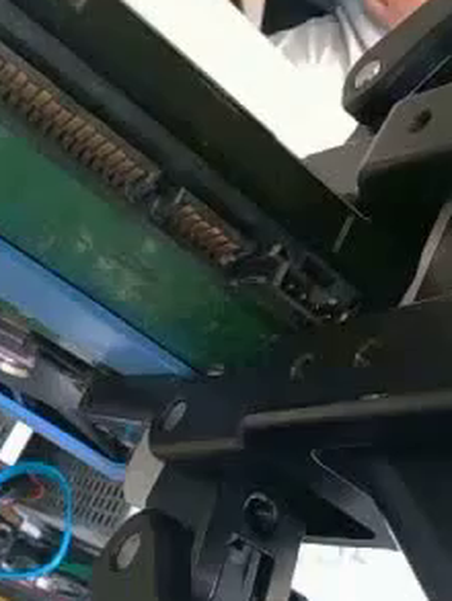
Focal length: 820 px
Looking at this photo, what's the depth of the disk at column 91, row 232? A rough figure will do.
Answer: 11 centimeters
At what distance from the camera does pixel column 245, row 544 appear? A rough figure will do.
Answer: 11 centimeters
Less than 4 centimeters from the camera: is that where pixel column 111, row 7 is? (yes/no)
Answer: No
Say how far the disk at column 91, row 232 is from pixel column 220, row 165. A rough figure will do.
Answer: 2 centimeters
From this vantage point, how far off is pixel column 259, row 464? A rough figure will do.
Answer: 10 centimeters
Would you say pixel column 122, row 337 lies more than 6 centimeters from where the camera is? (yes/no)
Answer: Yes
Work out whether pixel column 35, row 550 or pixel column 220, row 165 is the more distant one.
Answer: Pixel column 35, row 550
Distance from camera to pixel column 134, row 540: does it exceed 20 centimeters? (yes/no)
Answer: No
